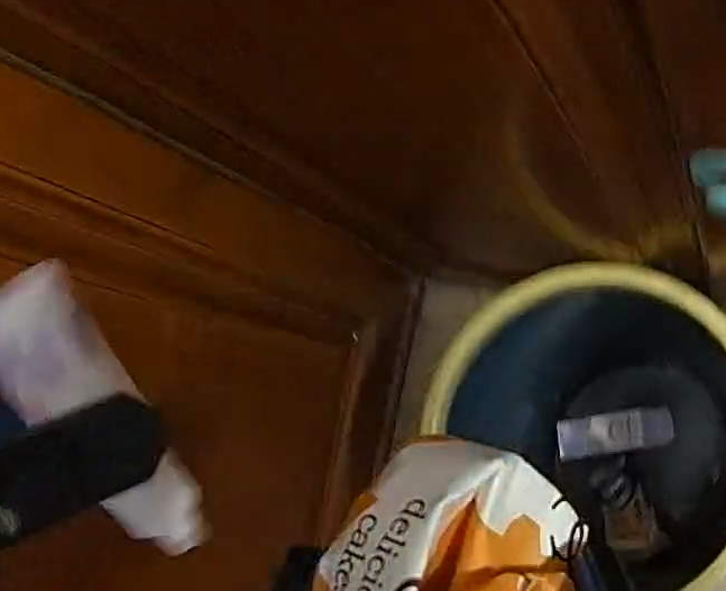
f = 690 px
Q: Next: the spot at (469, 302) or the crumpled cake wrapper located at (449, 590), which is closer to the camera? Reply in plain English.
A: I'd say the crumpled cake wrapper located at (449, 590).
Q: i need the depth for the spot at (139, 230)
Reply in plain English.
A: Its depth is about 16.5 inches.
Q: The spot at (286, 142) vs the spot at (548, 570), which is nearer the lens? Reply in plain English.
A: I'd say the spot at (548, 570).
